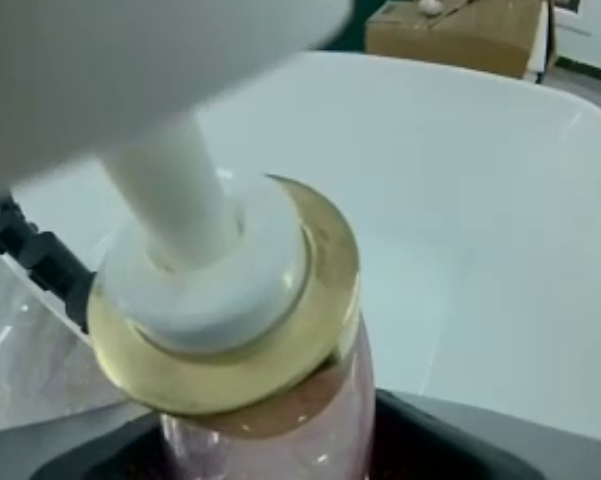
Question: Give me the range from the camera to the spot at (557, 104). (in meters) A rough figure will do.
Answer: Approx. 0.46 meters

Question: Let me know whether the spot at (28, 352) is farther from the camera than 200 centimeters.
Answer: No

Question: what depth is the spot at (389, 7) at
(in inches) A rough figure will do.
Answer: Approx. 56 inches

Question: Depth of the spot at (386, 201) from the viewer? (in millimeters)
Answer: Approx. 427 millimeters

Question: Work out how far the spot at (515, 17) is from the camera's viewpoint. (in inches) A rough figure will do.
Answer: Approx. 38 inches

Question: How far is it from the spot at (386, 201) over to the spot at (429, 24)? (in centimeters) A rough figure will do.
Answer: Approx. 126 centimeters

